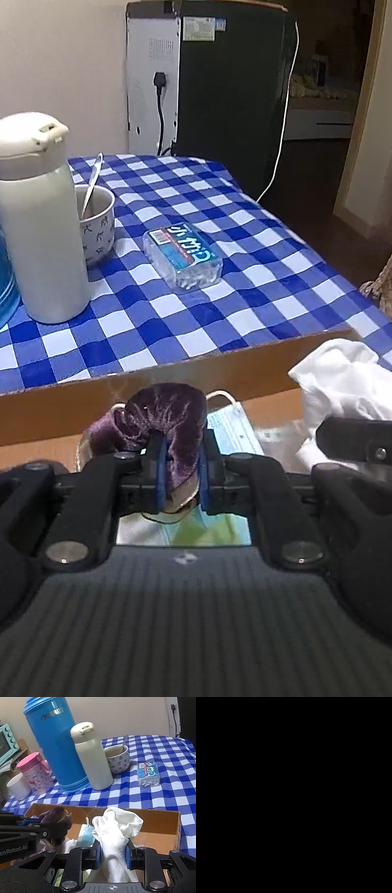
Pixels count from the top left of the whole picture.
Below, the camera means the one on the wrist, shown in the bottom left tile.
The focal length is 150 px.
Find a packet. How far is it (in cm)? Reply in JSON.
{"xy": [148, 777], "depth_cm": 36.2}
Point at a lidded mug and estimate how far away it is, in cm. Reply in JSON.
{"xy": [35, 775], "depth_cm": 45.5}
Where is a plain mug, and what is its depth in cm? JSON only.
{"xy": [17, 787], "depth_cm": 48.4}
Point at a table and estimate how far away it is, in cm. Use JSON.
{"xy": [183, 791], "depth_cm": 33.4}
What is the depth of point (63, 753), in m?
0.38
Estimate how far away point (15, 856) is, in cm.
10.0
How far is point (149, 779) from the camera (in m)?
0.37
